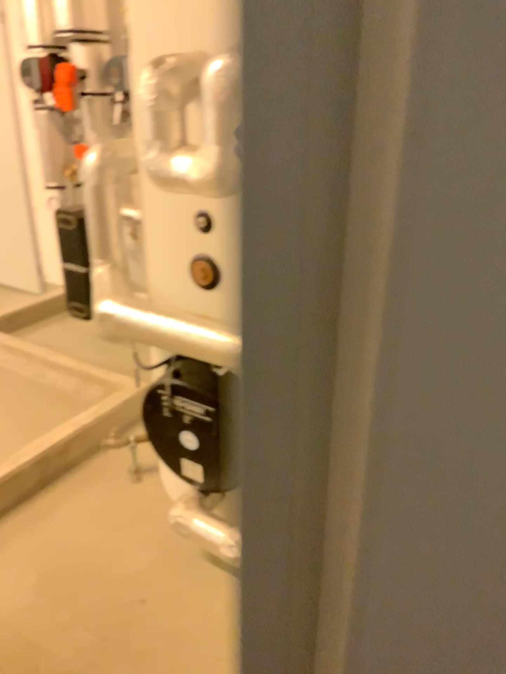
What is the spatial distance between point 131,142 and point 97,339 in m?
1.77

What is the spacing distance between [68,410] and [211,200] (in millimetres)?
1503

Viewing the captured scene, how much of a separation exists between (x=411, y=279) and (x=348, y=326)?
0.03m

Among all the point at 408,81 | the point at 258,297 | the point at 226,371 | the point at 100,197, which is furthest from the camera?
the point at 100,197

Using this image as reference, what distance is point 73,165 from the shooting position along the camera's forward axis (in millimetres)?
2867

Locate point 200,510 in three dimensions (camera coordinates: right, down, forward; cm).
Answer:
(-16, 55, 174)

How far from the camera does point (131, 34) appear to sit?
1555mm

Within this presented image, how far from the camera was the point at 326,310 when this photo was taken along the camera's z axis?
0.54 ft

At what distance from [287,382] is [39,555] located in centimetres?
190

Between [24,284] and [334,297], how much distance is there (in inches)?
159

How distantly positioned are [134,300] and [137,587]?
0.85 meters

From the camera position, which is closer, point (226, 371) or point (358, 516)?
point (358, 516)

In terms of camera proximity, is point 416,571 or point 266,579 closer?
point 416,571

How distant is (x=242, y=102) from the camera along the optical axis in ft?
3.45

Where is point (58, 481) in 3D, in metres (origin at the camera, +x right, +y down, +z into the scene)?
(-0.73, 0.57, 2.13)

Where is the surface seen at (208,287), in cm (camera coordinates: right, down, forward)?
(-12, -12, 157)

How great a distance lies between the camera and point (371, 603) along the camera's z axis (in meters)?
0.15

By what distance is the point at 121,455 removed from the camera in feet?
7.45

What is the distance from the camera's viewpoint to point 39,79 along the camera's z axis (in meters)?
2.92

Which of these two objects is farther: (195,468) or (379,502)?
(195,468)

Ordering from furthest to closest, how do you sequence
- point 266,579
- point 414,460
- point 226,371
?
point 226,371
point 266,579
point 414,460

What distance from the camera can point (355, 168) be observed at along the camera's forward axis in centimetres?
13

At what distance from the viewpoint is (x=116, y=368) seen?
9.50 feet
